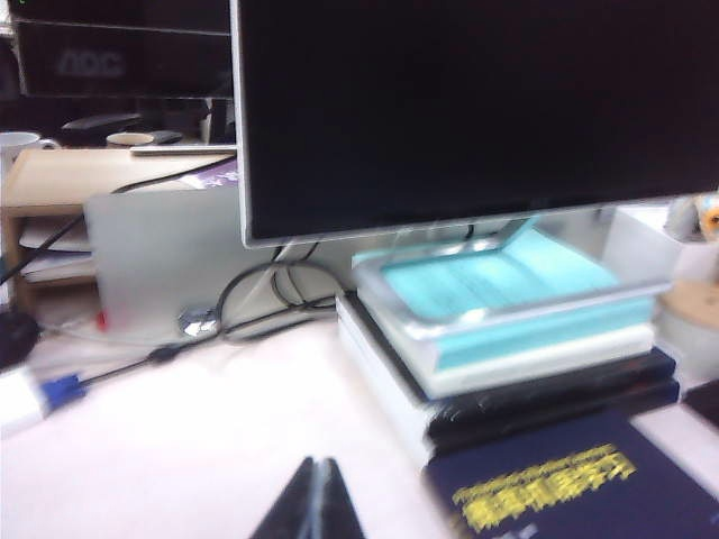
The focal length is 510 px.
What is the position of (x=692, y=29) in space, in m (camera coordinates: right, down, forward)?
(0.275, -0.205, 0.433)

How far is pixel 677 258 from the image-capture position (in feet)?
1.925

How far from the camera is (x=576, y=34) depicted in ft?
1.266

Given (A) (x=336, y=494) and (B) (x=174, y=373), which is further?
(B) (x=174, y=373)

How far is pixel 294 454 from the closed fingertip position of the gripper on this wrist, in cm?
34.7

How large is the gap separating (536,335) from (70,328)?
465 millimetres

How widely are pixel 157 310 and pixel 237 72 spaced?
0.309 metres

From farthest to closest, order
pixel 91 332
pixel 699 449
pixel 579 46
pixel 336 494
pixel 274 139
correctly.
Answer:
pixel 91 332 > pixel 699 449 > pixel 579 46 > pixel 274 139 > pixel 336 494

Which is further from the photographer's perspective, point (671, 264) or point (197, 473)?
point (671, 264)

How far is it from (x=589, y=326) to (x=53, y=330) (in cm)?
53.3

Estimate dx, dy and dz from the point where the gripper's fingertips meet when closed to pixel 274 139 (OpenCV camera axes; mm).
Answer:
(-53, -124, 240)

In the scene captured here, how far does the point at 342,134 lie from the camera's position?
0.351 meters

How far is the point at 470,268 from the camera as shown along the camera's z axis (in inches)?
20.59

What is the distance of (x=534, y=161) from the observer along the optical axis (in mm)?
429

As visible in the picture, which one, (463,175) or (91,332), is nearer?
(463,175)

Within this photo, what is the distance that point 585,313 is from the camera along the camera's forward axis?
471 mm

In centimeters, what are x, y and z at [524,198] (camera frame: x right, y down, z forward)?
(13.5, -6.3, 44.5)

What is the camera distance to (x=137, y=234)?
0.487 metres

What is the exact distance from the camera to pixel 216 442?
0.424 m

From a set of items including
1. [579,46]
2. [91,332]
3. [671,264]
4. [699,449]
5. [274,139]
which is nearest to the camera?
[274,139]

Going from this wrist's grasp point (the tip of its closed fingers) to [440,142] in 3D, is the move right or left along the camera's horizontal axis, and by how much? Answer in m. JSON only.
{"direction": "right", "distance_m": 0.063}

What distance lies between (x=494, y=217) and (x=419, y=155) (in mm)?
104

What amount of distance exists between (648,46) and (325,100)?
28.2 cm

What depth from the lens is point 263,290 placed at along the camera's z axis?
56.1cm

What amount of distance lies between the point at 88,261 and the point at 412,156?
37.0 cm

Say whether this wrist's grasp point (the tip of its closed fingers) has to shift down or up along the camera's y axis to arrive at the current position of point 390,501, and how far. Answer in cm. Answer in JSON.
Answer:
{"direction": "down", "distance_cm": 13.6}

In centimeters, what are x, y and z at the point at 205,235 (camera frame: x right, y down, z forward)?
(-16.5, -3.6, 51.3)
